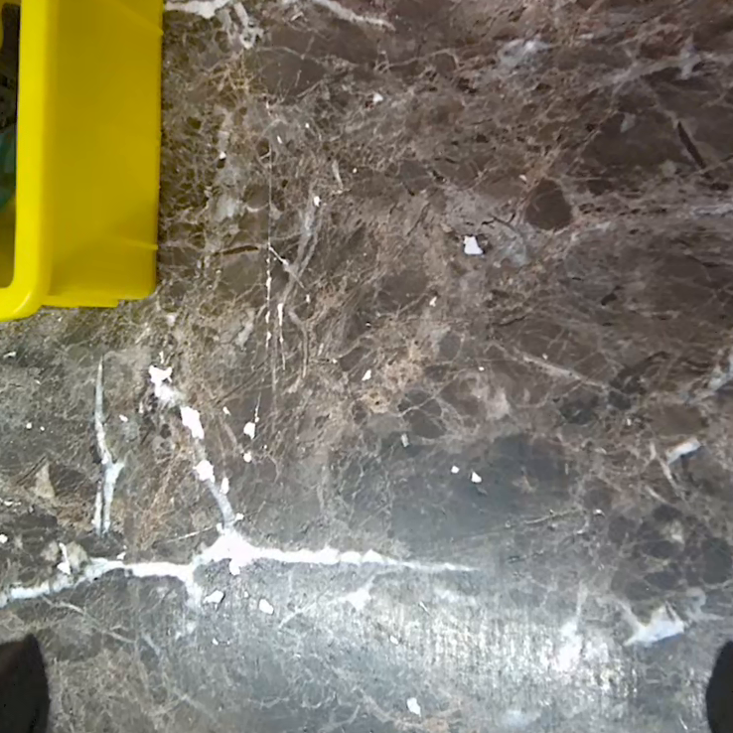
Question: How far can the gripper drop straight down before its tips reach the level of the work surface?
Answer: Approximately 15.3cm

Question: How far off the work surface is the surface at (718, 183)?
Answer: Approximately 0.0cm

